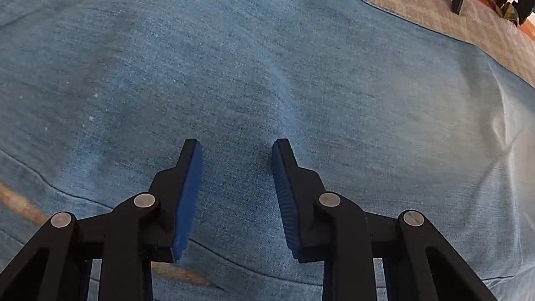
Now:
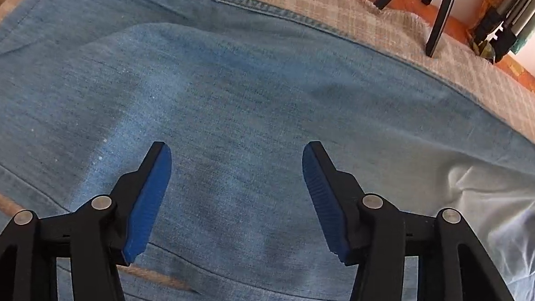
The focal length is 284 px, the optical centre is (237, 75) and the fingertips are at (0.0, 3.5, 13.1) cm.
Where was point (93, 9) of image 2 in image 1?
out of view
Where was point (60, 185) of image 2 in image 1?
[50, 158]
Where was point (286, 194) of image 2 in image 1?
[321, 160]
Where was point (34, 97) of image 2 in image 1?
[23, 58]
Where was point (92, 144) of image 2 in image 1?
[82, 103]
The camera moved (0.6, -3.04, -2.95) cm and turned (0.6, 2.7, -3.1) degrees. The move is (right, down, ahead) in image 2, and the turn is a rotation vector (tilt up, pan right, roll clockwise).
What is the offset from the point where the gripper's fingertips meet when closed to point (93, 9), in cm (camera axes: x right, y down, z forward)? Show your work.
Match in image 1: out of view, so can't triangulate
Depth by eye ≈ 24.3 cm
Right of the camera ≈ -13.9 cm
Down from the camera ≈ -6.4 cm
Offset = (right, down, depth) − fingertips = (-13.9, -6.4, 24.3) − (0.0, 3.5, 13.1) = (-13.9, -9.9, 11.2) cm
Would closing now pinch that exact spot? no
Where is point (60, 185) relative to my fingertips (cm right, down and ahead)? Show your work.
Match in image 1: (50, 158)
Lens distortion: too large to triangulate
Depth by eye ≈ 15.0 cm
Right of the camera ≈ -11.7 cm
Down from the camera ≈ 7.2 cm
Offset = (right, down, depth) − fingertips = (-11.7, 7.2, 15.0) − (0.0, 3.5, 13.1) = (-11.7, 3.7, 1.9) cm
Would closing now pinch that exact spot? no
